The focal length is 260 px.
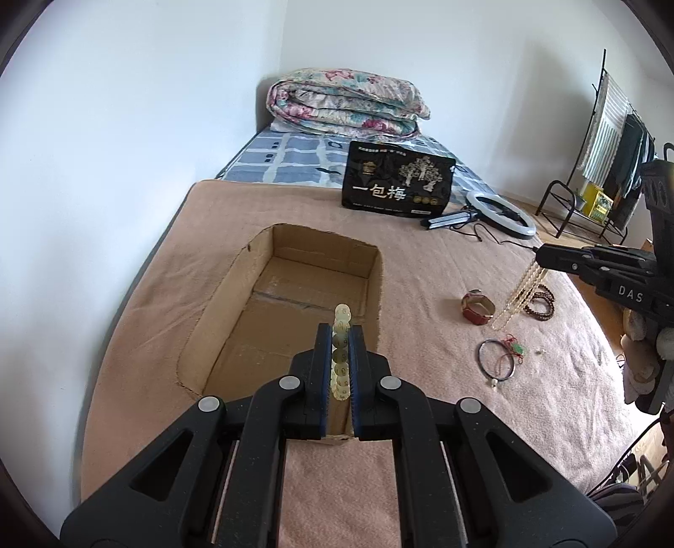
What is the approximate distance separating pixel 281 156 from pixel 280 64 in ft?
3.03

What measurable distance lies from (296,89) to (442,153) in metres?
0.80

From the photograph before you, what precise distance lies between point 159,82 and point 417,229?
1.925 feet

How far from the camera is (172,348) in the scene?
0.26 metres

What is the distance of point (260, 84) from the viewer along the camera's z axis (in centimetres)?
90.7

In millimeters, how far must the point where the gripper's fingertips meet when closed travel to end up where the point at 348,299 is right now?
224

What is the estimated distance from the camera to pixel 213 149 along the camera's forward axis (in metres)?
0.60

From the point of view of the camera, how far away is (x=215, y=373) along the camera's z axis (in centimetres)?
24.5

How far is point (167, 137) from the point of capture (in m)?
0.37

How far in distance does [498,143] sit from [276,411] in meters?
2.15

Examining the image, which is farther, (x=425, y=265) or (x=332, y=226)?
(x=332, y=226)

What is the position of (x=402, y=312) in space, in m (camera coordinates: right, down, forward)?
(0.092, 0.067, 0.358)

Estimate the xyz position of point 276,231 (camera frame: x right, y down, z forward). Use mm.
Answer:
(-89, -49, 371)

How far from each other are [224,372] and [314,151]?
80.2 cm

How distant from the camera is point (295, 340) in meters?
0.30

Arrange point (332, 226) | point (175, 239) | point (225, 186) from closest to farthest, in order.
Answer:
point (175, 239), point (332, 226), point (225, 186)

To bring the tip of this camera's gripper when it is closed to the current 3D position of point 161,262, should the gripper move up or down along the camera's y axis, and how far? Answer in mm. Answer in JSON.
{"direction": "up", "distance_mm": 40}

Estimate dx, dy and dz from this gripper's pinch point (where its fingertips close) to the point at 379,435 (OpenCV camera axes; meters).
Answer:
(0.012, 0.015, -0.067)

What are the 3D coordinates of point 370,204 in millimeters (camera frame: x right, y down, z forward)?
(70, -130, 545)

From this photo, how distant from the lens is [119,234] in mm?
281

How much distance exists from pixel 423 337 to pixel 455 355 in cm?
5.3

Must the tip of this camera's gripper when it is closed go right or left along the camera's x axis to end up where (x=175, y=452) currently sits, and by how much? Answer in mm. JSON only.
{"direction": "left", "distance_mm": 42}

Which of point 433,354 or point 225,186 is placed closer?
point 433,354

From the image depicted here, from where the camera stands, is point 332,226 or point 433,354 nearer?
point 433,354

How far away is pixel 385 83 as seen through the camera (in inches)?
36.15

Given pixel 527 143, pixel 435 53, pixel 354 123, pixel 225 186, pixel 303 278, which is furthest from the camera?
pixel 527 143

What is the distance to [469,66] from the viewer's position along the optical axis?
3.825ft
